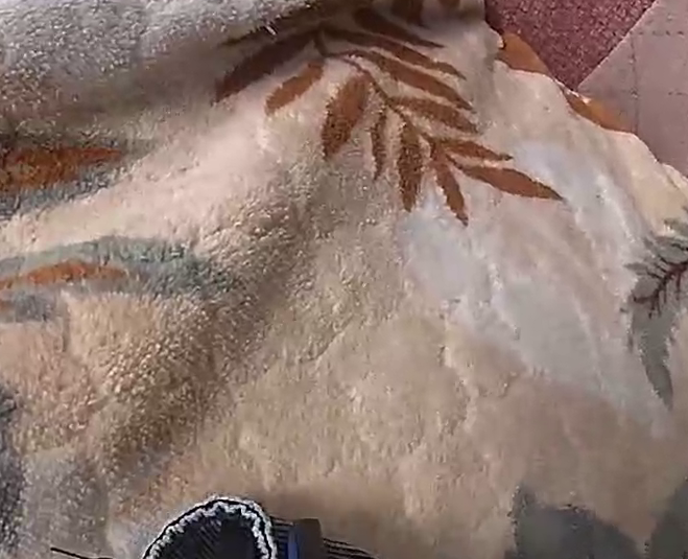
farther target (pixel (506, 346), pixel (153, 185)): pixel (506, 346)
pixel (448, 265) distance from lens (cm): 18.2
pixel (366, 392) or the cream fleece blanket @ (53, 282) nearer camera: cream fleece blanket @ (53, 282)
